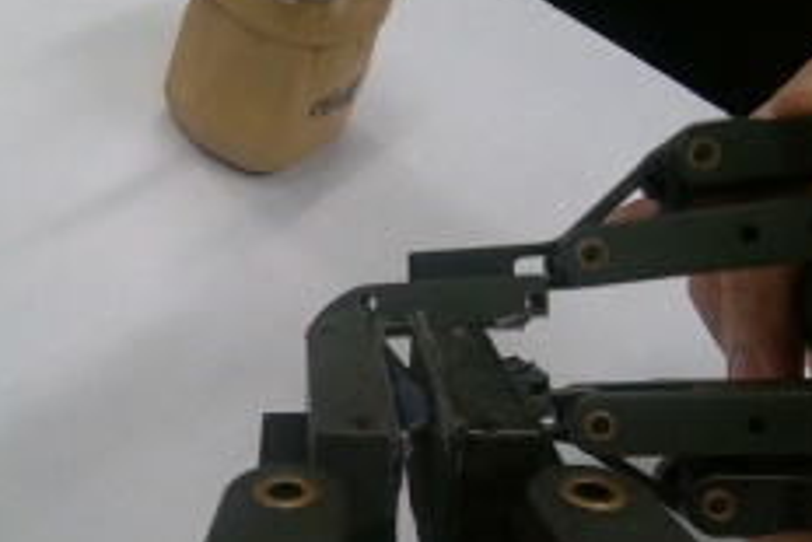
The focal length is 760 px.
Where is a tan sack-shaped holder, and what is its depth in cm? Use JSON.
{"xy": [271, 57], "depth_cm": 27.0}
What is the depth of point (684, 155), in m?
0.123
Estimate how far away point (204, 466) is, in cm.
23.3
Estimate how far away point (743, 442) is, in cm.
11.7
